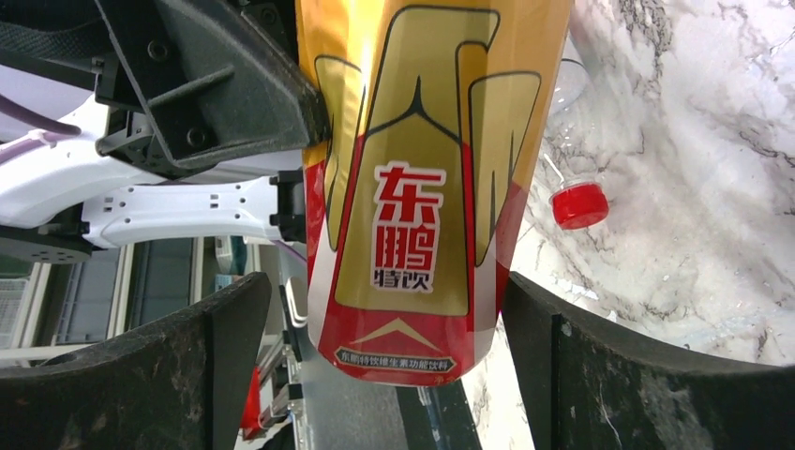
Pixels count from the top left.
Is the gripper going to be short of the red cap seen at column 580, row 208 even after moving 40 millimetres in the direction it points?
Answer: Yes
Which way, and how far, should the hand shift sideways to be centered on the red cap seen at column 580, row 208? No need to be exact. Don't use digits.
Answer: Right: one hundred seventeen millimetres
